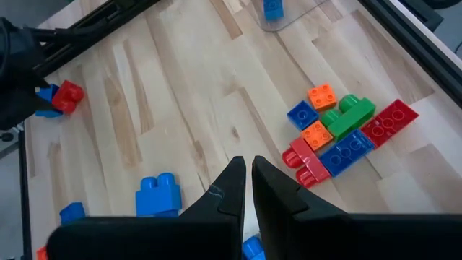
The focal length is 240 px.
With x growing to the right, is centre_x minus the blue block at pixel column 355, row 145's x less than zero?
Yes

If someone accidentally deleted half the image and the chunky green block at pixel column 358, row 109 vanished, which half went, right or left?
Right

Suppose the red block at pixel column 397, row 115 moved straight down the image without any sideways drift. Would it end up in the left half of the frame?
No

